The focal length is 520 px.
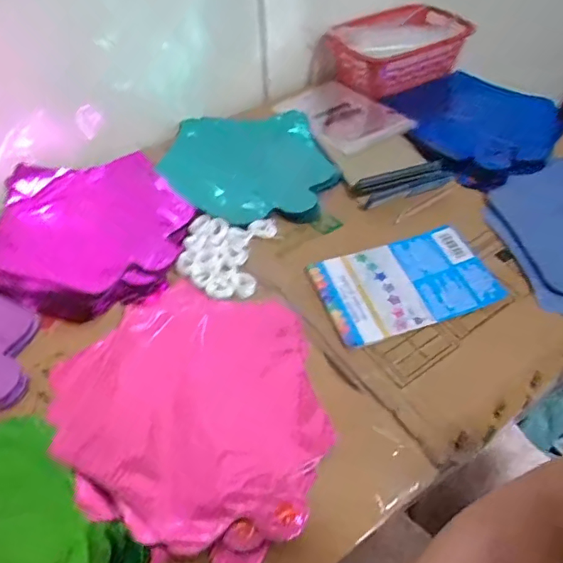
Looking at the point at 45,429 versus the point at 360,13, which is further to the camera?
the point at 360,13

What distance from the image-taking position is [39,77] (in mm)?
743

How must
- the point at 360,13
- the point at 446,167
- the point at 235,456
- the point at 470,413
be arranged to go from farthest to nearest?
the point at 360,13
the point at 446,167
the point at 470,413
the point at 235,456

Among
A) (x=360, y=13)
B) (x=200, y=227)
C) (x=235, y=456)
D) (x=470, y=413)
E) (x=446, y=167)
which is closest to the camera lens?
(x=235, y=456)

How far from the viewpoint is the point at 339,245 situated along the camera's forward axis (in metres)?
0.63

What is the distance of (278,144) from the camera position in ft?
2.36

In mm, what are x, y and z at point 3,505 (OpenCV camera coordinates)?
(-220, 177, 413)

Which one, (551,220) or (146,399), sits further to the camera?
(551,220)

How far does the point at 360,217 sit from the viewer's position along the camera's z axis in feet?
2.17

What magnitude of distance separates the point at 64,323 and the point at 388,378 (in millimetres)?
338

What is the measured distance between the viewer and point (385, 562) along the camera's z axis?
0.53 m

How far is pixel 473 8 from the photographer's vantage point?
0.85 meters

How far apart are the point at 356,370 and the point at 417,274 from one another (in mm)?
147

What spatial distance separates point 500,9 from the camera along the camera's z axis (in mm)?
869

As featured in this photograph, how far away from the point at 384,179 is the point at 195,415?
0.40 meters

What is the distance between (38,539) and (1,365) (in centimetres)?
18.6

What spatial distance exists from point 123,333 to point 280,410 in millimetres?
181

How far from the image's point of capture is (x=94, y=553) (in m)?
0.39

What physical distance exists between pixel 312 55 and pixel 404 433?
62.9cm

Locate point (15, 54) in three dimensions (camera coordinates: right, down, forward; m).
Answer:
(-0.364, -0.311, 0.717)

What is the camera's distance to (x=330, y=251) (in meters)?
0.62

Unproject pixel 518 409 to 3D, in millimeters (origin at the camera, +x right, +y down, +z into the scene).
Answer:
(225, 122, 497)

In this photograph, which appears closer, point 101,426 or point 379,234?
point 101,426
